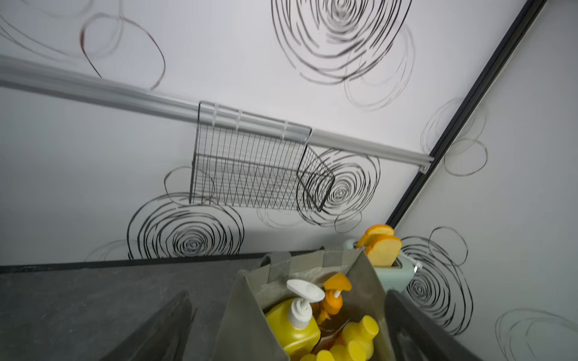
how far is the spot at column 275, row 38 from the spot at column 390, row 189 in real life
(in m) 0.644 metres
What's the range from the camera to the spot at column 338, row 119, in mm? 555 millimetres
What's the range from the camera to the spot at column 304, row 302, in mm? 306 millimetres
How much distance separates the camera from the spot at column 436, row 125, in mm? 682 millimetres
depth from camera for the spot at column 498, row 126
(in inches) 23.4 inches
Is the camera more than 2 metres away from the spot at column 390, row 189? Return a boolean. False
